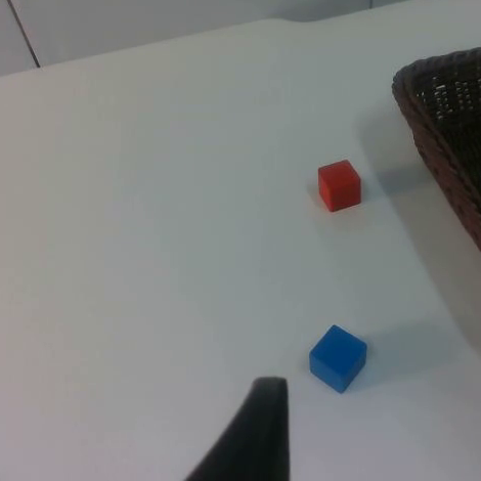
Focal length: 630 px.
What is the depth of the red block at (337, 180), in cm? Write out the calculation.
Physical size ≈ 3.8 cm
Edge pixels: (333, 164), (346, 207)
Size in the image = √((346 − 333)² + (207 − 164)²) = 45 px
Depth = focal length × physical size ÷ size in the image = 630 × 3.8 ÷ 45 = 53.2 cm
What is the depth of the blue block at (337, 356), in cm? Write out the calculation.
Physical size ≈ 3.7 cm
Edge pixels: (321, 378), (353, 336)
Size in the image = √((353 − 321)² + (378 − 336)²) = 53 px
Depth = focal length × physical size ÷ size in the image = 630 × 3.7 ÷ 53 = 44.0 cm
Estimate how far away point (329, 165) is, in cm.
53.5
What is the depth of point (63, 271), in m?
0.51
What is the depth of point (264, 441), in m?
0.12
